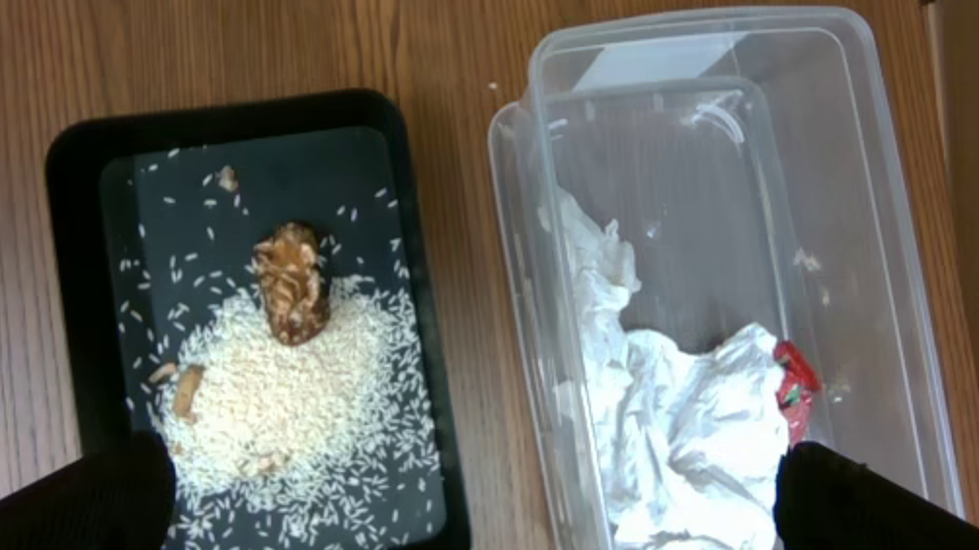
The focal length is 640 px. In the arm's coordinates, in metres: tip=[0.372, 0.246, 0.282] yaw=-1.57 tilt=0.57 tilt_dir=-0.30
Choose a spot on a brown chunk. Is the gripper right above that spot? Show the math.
Brown chunk: pixel (293, 277)
Where the gripper would land: (385, 338)
Offset right in the image ≈ -0.052 m
Offset up in the image ≈ 0.035 m
Image right, in the arm's axes = (cos(yaw), sin(yaw)) = (cos(-1.57), sin(-1.57)) = (0.001, -1.000)
Image up, in the arm's axes = (-sin(yaw), cos(yaw)) = (1.000, 0.001)
Move = offset right × image right + offset up × image up = -0.052 × (0.001, -1.000) + 0.035 × (1.000, 0.001) = (0.035, 0.052) m
Goal = tip + move = (0.372, 0.246) + (0.035, 0.052) = (0.407, 0.298) m
Length of the move = √(0.035² + 0.052²) = 0.063 m
Lined up (within 0.02 m)? 0.063 ≥ 0.02, so no
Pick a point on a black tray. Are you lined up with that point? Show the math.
Black tray: pixel (86, 164)
Where the gripper would land: (385, 338)
Offset right in the image ≈ -0.167 m
Offset up in the image ≈ 0.096 m
Image right, in the arm's axes = (cos(yaw), sin(yaw)) = (cos(-1.57), sin(-1.57)) = (0.001, -1.000)
Image up, in the arm's axes = (-sin(yaw), cos(yaw)) = (1.000, 0.001)
Move = offset right × image right + offset up × image up = -0.167 × (0.001, -1.000) + 0.096 × (1.000, 0.001) = (0.096, 0.167) m
Goal = tip + move = (0.372, 0.246) + (0.096, 0.167) = (0.468, 0.413) m
Length of the move = √(0.096² + 0.167²) = 0.193 m
Lined up (within 0.02 m)? 0.193 ≥ 0.02, so no
